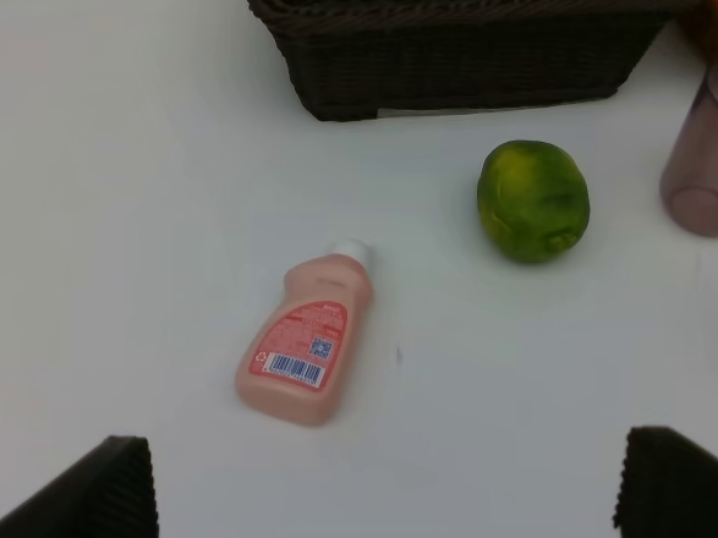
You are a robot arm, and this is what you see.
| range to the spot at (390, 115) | 52.9 cm |
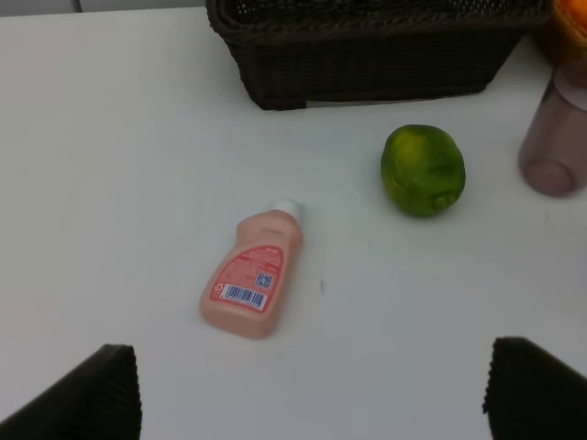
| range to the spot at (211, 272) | 41.7 cm |
